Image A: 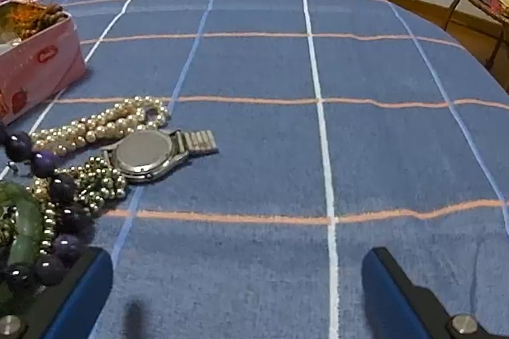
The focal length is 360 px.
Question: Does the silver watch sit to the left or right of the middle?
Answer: Left

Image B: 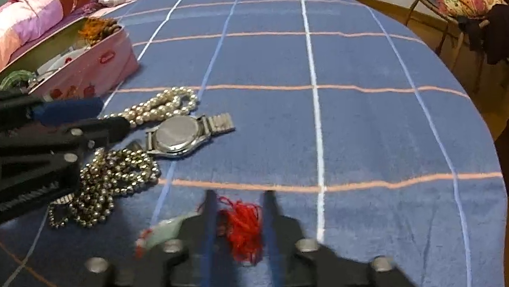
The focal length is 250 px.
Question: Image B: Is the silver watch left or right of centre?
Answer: Left

